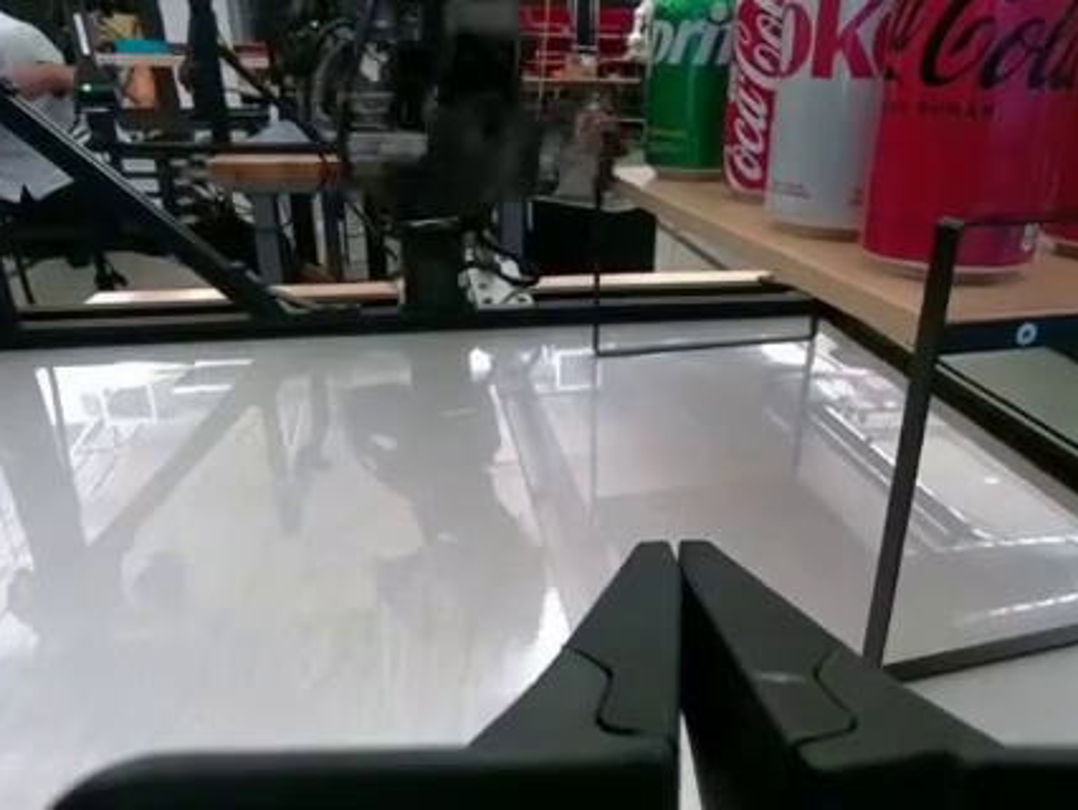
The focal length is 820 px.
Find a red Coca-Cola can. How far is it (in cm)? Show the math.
Location: (980, 51)
Edge pixels: (880, 123), (1062, 141)
Size in pixels = √((1062 − 880)² + (141 − 123)²) = 183 px
Physical size ≈ 6.3 cm
Distance from the camera = focal length × physical size / size in pixels = 820 × 6.3 / 183 = 28.2 cm
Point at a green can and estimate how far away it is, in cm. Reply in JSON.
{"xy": [687, 84], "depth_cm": 53.2}
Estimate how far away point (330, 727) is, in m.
0.308
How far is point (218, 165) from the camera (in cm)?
198.5
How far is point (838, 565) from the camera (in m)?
0.409
